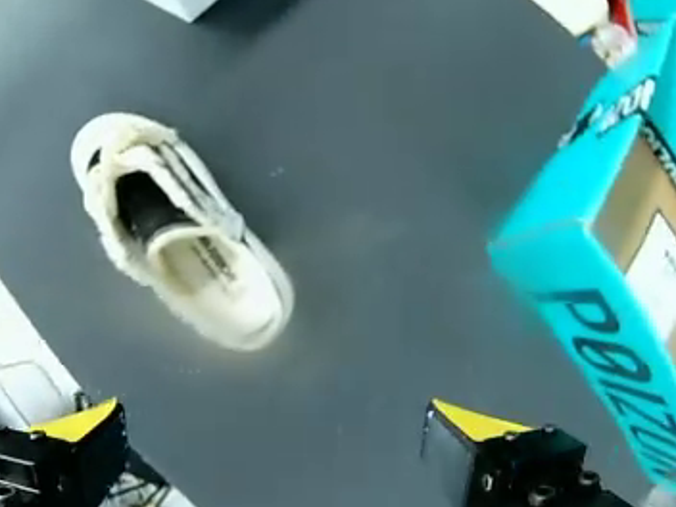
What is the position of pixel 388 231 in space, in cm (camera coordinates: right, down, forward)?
(4.6, -2.0, 36.0)

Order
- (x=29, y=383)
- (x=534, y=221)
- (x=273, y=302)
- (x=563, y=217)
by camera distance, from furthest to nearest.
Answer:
(x=29, y=383) > (x=273, y=302) > (x=534, y=221) > (x=563, y=217)

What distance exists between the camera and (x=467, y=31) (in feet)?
1.26

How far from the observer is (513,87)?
0.38m

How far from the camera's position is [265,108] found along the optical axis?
367 mm

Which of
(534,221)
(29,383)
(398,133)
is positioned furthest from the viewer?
(29,383)

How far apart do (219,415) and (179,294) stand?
12.7 centimetres

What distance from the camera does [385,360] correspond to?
0.35 meters

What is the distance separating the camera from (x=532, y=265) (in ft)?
0.98

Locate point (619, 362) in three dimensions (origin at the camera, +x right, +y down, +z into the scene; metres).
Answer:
(0.232, 0.083, 0.263)

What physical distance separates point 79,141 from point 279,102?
196mm

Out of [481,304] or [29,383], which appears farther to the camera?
[29,383]

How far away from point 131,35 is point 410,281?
402 millimetres

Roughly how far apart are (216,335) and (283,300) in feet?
0.20

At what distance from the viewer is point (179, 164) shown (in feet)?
1.02

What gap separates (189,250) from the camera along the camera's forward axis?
0.33m

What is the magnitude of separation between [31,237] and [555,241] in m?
0.48

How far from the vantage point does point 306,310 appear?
351 mm

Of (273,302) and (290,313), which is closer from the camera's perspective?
(273,302)

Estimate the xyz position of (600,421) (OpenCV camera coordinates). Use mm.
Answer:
(297, 177, 351)

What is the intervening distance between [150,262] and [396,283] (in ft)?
0.68

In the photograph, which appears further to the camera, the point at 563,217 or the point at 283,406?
the point at 283,406

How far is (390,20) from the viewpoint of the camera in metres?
0.38
